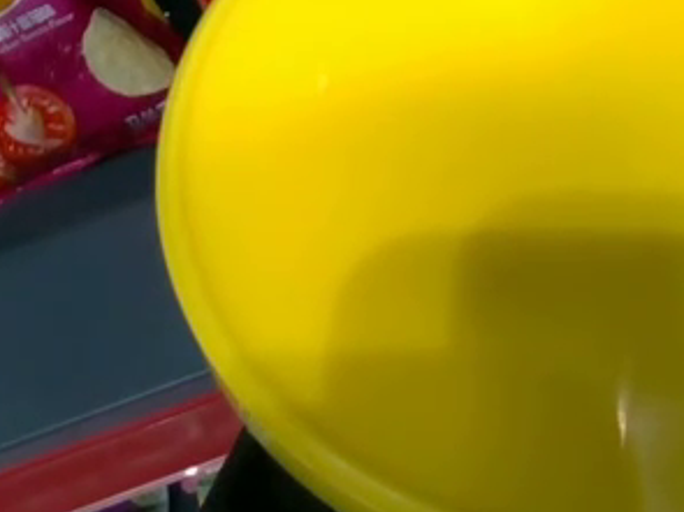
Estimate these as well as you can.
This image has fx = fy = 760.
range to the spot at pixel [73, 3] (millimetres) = 427
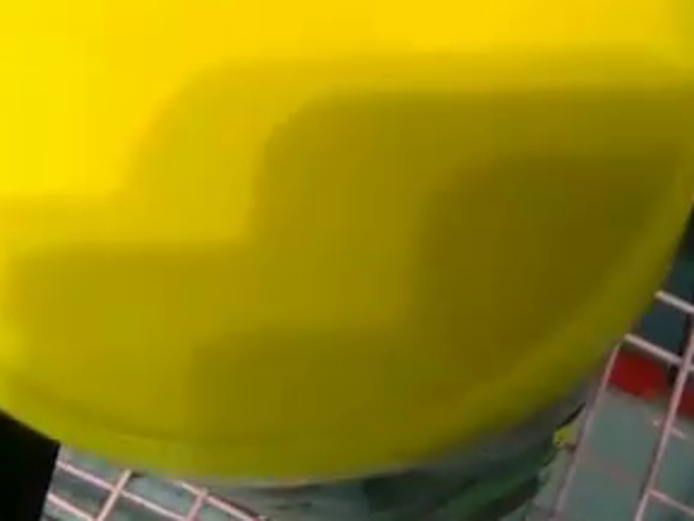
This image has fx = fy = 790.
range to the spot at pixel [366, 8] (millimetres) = 68
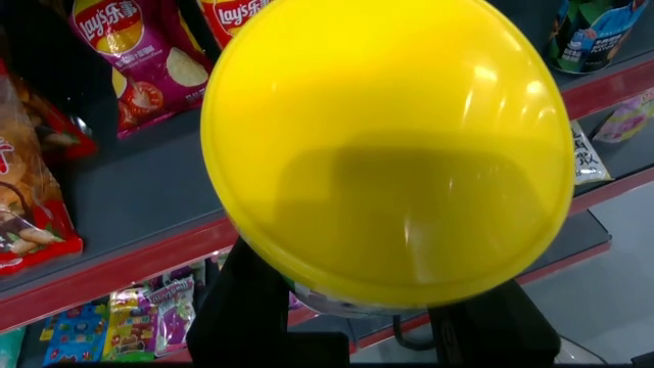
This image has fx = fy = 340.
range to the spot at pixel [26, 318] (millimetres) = 356
